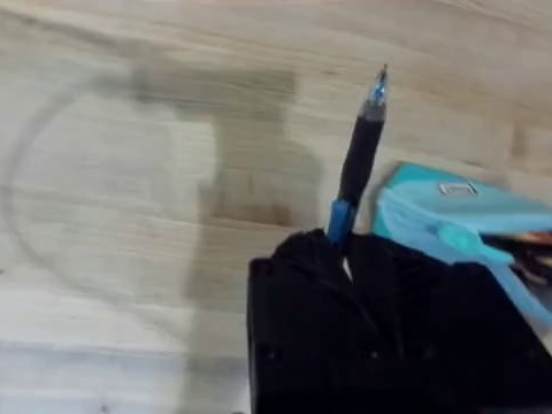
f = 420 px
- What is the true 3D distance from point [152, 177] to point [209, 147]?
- 2 in
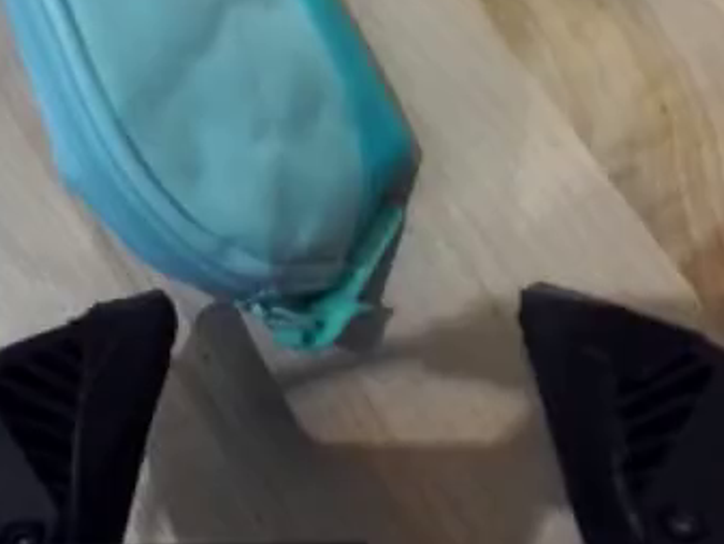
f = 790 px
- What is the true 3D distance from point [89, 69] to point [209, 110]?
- 1 in
